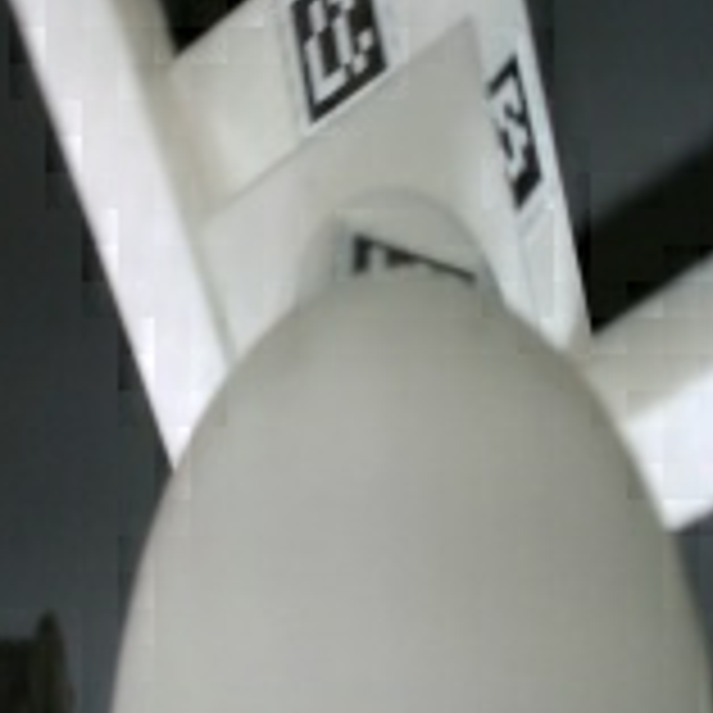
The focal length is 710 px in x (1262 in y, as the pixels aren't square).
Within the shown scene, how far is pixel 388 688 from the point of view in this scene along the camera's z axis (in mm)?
66

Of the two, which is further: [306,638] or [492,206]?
[492,206]

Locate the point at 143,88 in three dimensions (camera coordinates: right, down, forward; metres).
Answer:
(-0.050, -0.035, 0.166)

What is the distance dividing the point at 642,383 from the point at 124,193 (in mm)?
132

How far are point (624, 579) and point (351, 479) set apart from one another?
0.026 metres

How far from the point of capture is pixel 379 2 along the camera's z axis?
172 mm

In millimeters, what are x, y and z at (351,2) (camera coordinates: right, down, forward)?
(-1, -49, 173)

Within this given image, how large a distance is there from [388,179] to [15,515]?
6.02 inches

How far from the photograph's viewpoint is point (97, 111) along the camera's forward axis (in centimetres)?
16.6

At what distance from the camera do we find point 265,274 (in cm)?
13.9

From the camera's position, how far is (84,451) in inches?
8.65

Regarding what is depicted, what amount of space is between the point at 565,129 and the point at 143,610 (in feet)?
0.490

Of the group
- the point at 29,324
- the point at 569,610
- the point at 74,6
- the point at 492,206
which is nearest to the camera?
the point at 569,610

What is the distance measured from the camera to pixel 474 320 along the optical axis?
0.077 m

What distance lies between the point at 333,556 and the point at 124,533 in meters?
0.173

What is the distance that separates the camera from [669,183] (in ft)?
0.641

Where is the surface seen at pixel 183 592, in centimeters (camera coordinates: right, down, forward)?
(-1.7, 1.3, 7.2)

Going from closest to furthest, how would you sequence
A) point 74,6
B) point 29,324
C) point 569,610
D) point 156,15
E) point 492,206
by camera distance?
point 569,610 < point 492,206 < point 74,6 < point 156,15 < point 29,324

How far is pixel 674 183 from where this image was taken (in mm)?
195

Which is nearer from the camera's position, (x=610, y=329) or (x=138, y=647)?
(x=138, y=647)

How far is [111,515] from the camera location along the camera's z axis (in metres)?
0.224

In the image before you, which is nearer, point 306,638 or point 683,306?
point 306,638

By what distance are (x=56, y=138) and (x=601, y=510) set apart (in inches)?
6.77
